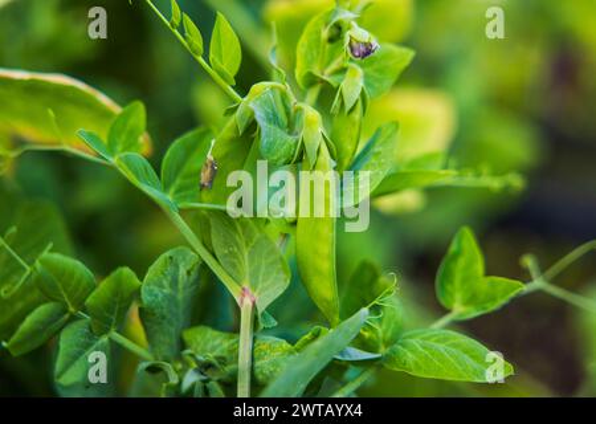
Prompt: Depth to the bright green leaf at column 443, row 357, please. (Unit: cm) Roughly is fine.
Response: Roughly 52 centimetres from the viewpoint.

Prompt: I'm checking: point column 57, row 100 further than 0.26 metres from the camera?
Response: Yes.

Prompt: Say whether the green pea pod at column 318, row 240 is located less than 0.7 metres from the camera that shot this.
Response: Yes.

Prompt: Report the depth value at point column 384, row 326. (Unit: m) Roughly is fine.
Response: Roughly 0.54 metres from the viewpoint.

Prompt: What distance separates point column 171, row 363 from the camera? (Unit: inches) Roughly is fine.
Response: It's 22 inches away.

